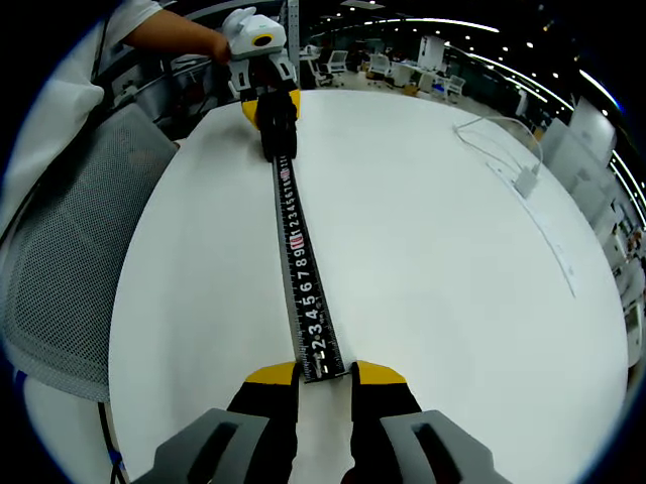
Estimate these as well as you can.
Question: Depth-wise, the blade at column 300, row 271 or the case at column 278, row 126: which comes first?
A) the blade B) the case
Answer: A) the blade

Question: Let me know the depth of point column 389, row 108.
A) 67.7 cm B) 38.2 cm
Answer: B) 38.2 cm

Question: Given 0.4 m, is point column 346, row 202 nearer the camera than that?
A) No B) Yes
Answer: B) Yes

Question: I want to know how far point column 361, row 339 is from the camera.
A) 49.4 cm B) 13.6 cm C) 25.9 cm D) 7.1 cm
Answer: B) 13.6 cm

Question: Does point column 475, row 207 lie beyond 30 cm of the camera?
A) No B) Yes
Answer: A) No

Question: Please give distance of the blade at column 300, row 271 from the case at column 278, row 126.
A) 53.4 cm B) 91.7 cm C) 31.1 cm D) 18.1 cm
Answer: D) 18.1 cm

